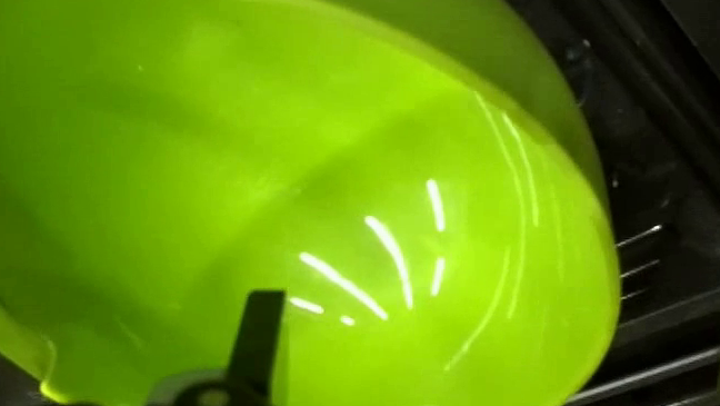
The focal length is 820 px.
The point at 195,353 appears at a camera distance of 28 cm.
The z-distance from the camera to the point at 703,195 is 31 cm.
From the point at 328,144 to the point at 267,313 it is 12 cm.
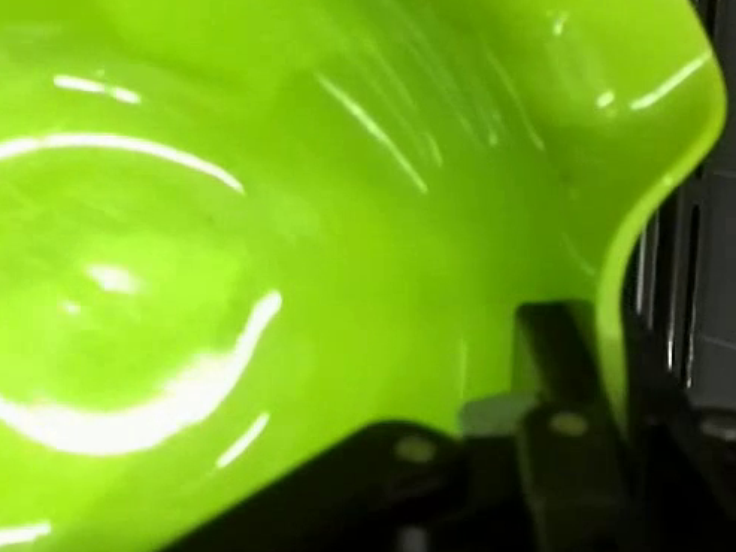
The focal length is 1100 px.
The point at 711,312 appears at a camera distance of 62 cm.
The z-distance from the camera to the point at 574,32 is 18 cm.
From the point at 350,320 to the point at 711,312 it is 44 cm.
